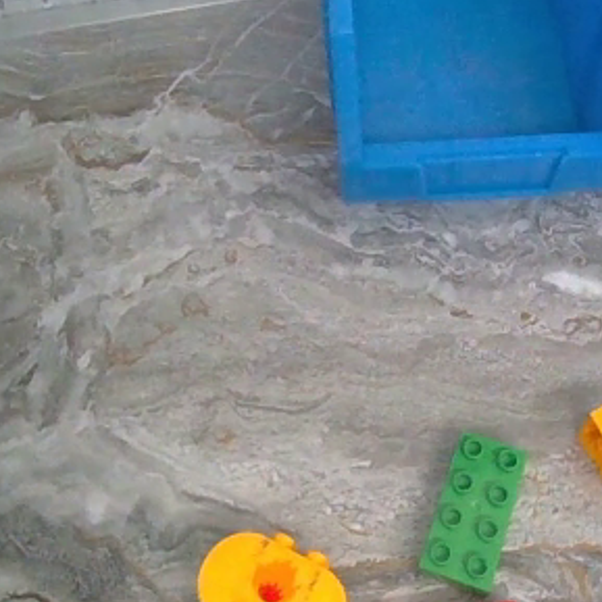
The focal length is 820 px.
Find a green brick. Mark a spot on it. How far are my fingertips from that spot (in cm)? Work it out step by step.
Where the fingertips would meet: at (388, 575), depth ≈ 9.3 cm
Green brick: at (480, 494), depth ≈ 35.9 cm
Ahead = object depth − fingertip depth = 35.9 − 9.3 = 26.6 cm
Right of the fingertips ≈ 4.4 cm
Down from the fingertips ≈ 6.5 cm
Straight-line distance = √(ahead² + right² + down²) = √(26.6² + 4.4² + 6.5²) = 27.7 cm
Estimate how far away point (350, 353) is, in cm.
41.5
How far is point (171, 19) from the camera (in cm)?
53.6
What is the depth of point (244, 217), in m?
0.457
